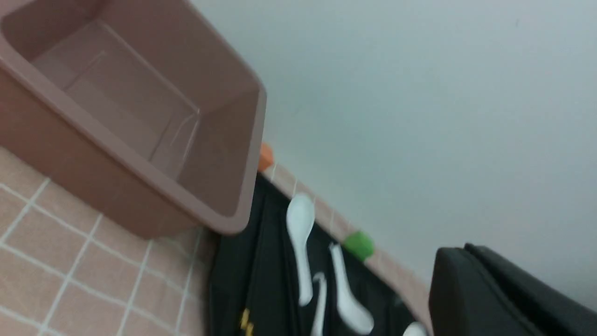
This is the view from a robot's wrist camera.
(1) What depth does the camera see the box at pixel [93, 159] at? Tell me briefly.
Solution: Roughly 29.5 cm.
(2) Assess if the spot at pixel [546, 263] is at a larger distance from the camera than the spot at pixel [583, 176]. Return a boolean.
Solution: true
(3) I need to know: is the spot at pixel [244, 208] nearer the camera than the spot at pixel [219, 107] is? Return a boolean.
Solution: true
